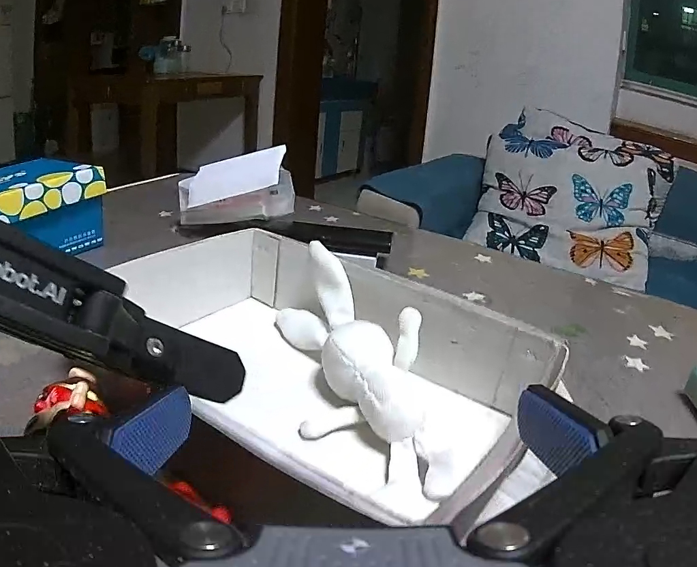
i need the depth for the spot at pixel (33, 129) About 3.62 meters.
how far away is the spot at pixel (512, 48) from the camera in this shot About 1.85 meters.
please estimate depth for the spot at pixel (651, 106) About 1.96 meters.
